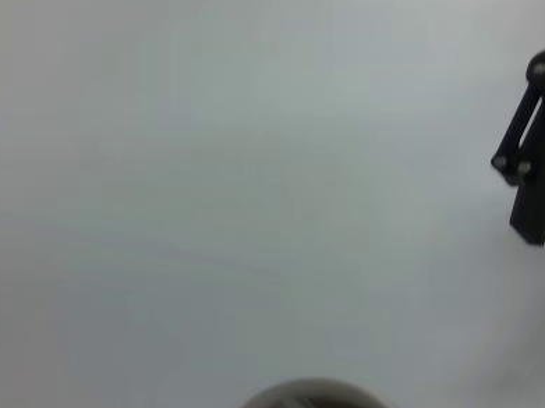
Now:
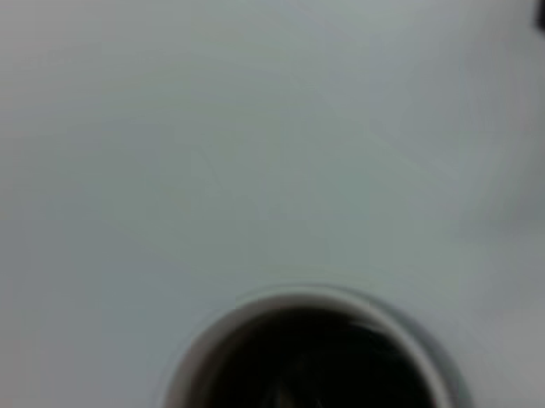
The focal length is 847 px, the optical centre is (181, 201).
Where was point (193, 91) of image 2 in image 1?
[259, 250]
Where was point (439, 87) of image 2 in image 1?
[452, 279]
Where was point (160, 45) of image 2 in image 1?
[240, 213]
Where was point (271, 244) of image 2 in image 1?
[302, 376]
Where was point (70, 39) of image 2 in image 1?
[171, 197]
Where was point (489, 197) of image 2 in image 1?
[481, 368]
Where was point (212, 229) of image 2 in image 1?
[257, 357]
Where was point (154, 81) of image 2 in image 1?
[230, 238]
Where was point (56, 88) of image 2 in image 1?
[153, 231]
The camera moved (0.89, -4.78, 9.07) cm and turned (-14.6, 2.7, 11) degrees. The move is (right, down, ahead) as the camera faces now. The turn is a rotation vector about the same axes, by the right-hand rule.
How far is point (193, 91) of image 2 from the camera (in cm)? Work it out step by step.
In image 1: (259, 250)
Lens distortion: small
Without the rotation = (259, 250) rotated by (14.6, -2.7, -11) degrees = (207, 21)
Disparity in y = 21 - 91 = -70 px
Pixels from centre = 21 - 201 = -180 px
Depth = (focal length × move down - pixels from centre × move ahead) / disparity = (847 × (-4.78) - (-180) × 9.07) / (-70) = (-4048.66 - (-1632.6)) / (-70) = -2416.06 / (-70) = 34.5 cm
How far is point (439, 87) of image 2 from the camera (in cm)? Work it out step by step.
In image 1: (452, 279)
Lens distortion: small
Without the rotation = (452, 279) rotated by (14.6, -2.7, -11) degrees = (402, 13)
Disparity in y = 13 - 87 = -74 px
Pixels from centre = 13 - 201 = -188 px
Depth = (focal length × move down - pixels from centre × move ahead) / disparity = (847 × (-4.78) - (-188) × 9.07) / (-74) = (-4048.66 - (-1705.16)) / (-74) = -2343.5 / (-74) = 31.7 cm
